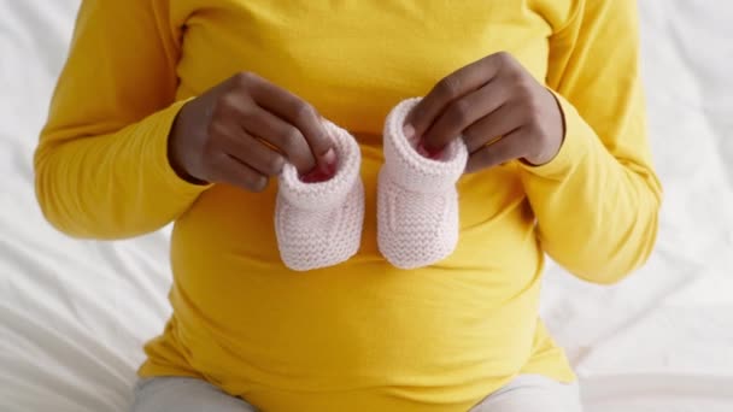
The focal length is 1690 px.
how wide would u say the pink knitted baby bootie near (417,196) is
0.07 meters.

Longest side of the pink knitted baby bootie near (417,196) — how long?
0.14 meters.

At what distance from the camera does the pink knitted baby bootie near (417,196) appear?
1.40 meters.

